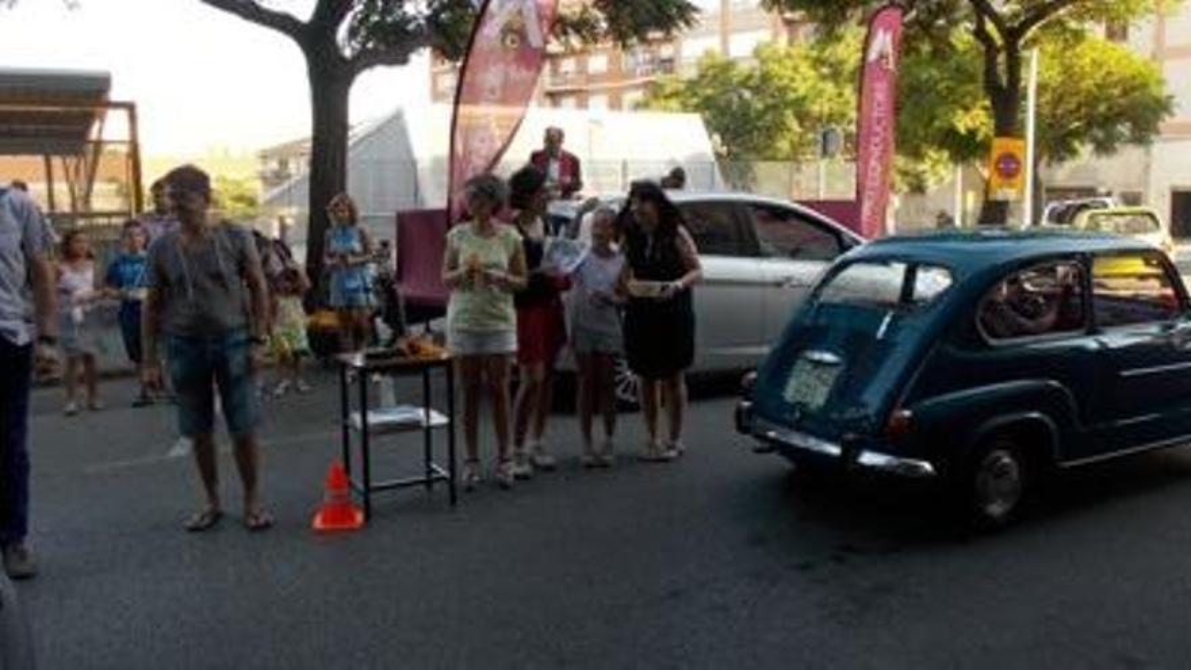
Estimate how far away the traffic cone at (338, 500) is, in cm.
671.9
